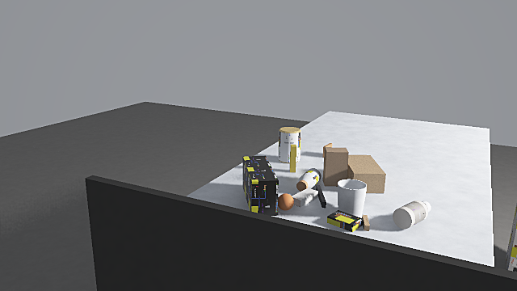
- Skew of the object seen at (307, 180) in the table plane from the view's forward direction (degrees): 26
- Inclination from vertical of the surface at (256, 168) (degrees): 90
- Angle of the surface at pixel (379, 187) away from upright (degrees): 0
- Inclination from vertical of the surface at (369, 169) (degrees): 90
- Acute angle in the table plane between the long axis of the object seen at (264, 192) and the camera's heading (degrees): 9
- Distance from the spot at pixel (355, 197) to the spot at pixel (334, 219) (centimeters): 7.6
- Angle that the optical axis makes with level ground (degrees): 17
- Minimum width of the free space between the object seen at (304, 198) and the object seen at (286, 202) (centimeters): 1.7
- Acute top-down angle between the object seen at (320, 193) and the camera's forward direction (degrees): 1
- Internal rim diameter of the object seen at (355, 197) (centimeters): 6.7
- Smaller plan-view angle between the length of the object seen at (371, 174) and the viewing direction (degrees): 1
